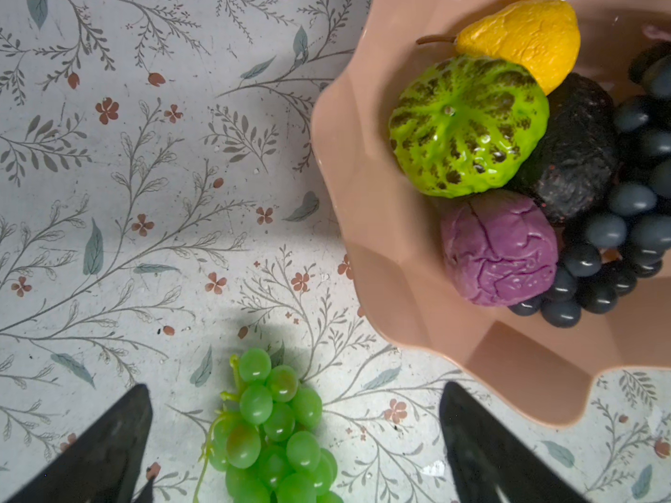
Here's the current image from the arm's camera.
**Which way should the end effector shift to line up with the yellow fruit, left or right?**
right

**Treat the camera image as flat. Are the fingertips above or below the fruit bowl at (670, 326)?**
below

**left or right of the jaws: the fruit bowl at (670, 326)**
right

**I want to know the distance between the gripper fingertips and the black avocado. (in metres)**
approx. 0.185 meters

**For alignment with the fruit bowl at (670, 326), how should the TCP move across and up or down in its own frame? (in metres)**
right 0.207 meters, then down 0.039 meters

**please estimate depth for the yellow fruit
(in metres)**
approx. 0.171 meters

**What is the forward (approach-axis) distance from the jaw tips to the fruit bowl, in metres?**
approx. 0.067 meters

